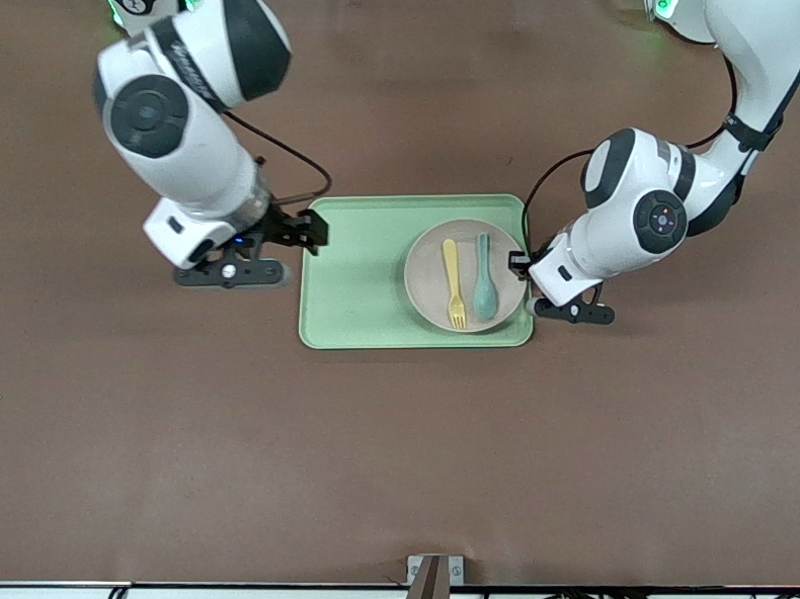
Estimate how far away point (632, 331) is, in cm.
109.0
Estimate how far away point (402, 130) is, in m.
1.227
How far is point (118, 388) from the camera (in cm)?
107.4
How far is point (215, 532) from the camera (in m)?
0.993
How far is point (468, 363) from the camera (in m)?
1.074
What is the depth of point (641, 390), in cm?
105.4
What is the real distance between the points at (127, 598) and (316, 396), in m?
0.390
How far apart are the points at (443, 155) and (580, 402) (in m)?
0.489
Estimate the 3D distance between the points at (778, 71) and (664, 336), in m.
0.502
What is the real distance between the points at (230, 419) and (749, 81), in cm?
86.7
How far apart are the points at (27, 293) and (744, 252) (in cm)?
122.0
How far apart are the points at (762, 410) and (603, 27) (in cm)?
75.6
